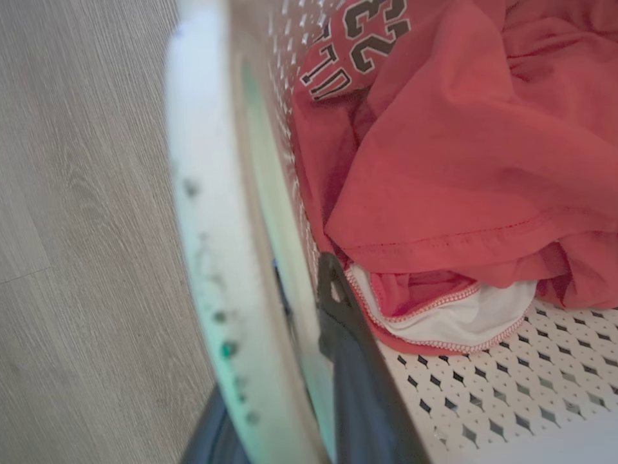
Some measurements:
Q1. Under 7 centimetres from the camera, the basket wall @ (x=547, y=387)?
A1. No.

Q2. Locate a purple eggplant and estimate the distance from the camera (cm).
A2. Not in view.

